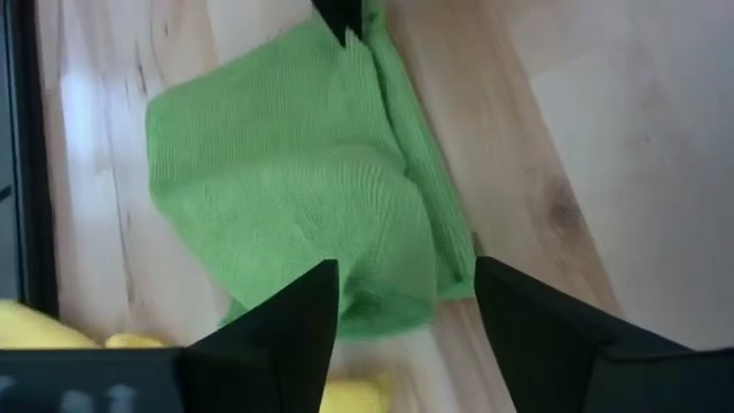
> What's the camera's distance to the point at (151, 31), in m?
Approx. 0.297 m
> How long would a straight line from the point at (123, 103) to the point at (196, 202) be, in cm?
Approx. 16.0 cm
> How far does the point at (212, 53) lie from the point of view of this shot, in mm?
Approx. 263 mm
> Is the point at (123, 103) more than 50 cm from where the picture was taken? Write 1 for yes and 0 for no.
0
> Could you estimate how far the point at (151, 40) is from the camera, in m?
Approx. 0.295 m
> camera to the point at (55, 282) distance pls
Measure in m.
Approx. 0.322 m
